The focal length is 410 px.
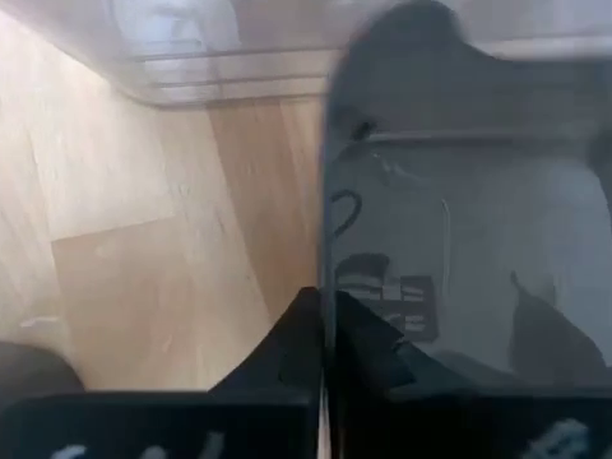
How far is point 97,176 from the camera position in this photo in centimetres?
15.0

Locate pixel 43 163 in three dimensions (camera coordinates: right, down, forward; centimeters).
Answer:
(-9.8, -2.5, 14.8)

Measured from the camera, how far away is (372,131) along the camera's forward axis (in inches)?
6.28

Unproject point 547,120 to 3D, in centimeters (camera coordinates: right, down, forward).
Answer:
(9.5, -4.3, 16.5)

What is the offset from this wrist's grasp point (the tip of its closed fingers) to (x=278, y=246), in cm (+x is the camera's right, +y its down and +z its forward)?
(-1.6, -1.2, 4.9)

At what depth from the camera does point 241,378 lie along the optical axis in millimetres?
60

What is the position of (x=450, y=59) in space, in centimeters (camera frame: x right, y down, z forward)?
(5.6, -6.6, 16.3)

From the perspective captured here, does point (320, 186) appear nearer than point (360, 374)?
No

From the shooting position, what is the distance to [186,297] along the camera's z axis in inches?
6.06

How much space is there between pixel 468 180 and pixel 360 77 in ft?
0.191

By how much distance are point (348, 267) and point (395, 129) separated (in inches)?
2.21

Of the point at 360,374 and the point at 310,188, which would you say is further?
the point at 310,188

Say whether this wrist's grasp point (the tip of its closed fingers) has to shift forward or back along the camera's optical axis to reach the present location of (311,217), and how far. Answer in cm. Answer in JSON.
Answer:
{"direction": "forward", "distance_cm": 5.1}

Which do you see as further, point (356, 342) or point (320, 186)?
point (320, 186)

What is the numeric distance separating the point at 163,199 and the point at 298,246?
0.055 m

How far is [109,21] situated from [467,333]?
183 mm

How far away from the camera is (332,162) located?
0.158m

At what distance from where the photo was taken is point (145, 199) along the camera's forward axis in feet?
0.500

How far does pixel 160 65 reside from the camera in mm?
153

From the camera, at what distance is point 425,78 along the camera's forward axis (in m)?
0.162

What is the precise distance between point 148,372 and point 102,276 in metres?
0.040

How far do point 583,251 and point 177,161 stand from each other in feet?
0.536

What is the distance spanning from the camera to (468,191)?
0.163 m

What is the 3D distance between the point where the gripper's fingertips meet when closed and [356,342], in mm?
35

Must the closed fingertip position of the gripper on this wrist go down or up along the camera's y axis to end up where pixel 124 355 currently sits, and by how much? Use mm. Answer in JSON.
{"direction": "down", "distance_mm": 28}
